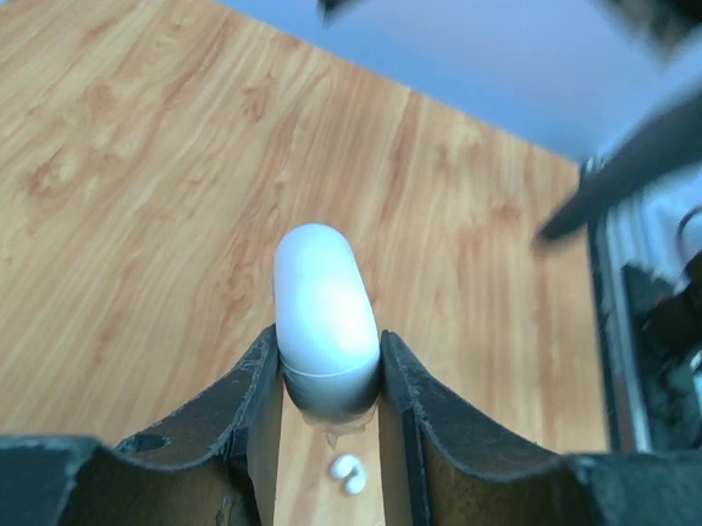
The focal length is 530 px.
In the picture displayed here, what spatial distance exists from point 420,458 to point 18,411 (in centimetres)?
35.3

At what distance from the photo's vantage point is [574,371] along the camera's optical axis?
0.527 metres

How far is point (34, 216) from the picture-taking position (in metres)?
0.417

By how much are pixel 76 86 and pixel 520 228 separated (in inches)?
19.73

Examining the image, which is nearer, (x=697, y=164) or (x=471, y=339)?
(x=697, y=164)

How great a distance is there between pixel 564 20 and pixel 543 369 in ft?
1.424

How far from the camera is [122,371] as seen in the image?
0.373 metres

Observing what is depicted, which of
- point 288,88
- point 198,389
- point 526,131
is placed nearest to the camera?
point 198,389

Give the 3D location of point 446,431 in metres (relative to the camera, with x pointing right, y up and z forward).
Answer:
(0.015, -0.026, 0.081)

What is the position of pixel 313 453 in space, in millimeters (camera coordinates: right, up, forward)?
(-28, -142, 388)

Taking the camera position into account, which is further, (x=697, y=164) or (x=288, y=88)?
(x=288, y=88)

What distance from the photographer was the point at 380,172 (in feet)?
1.959

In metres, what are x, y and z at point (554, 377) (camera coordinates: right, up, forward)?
(0.198, -0.112, 0.514)

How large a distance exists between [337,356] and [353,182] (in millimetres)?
470

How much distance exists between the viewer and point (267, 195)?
0.519m

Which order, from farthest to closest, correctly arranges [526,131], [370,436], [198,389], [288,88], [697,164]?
[526,131] > [288,88] > [370,436] > [198,389] > [697,164]

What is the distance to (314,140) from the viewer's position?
589 millimetres

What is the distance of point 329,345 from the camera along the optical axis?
11.6 centimetres

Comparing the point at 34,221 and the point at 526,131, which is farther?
the point at 526,131

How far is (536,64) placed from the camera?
2.320 ft

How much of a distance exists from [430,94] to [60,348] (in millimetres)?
593

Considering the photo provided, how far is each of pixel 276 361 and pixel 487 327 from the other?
43.0 centimetres

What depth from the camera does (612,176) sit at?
143 mm
